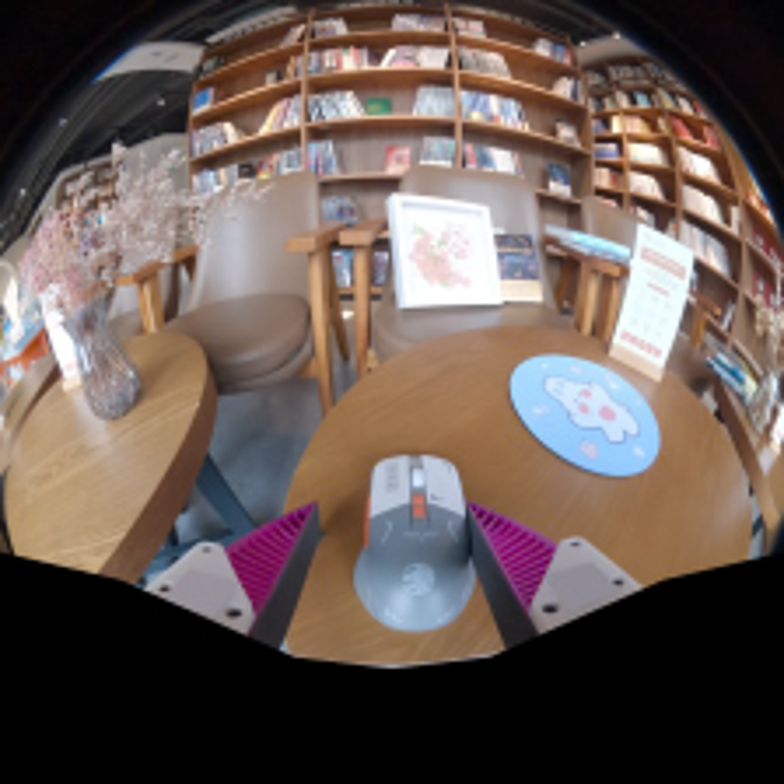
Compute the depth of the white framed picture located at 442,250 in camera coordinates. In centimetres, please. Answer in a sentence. The camera's distance to the white framed picture located at 442,250 comes out to 70.3 centimeters.
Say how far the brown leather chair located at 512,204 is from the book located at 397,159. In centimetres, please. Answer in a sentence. As the crow flies, the brown leather chair located at 512,204 to the book located at 397,159 is 115.3 centimeters.
